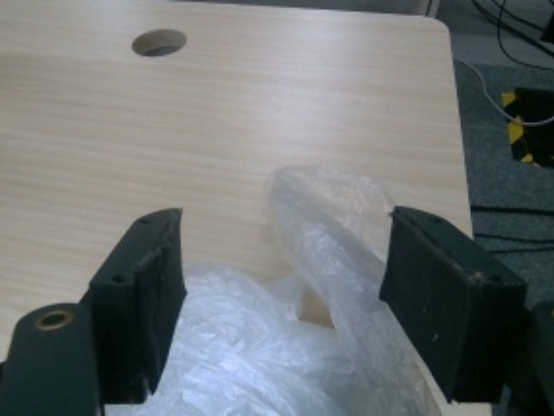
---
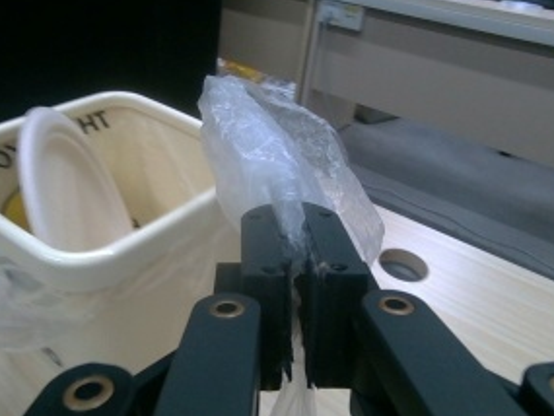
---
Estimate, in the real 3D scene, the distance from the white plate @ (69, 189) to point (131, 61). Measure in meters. 1.259 meters
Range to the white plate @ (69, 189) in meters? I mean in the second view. 0.287 meters
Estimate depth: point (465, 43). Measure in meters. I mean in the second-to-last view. 1.643 meters
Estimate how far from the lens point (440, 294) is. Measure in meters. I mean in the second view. 0.408 meters
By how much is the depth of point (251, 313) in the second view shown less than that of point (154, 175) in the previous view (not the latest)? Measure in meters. 0.196 meters
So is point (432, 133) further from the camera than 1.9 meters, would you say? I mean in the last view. yes
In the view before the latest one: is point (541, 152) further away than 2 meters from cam no
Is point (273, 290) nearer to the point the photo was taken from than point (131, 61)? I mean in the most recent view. yes
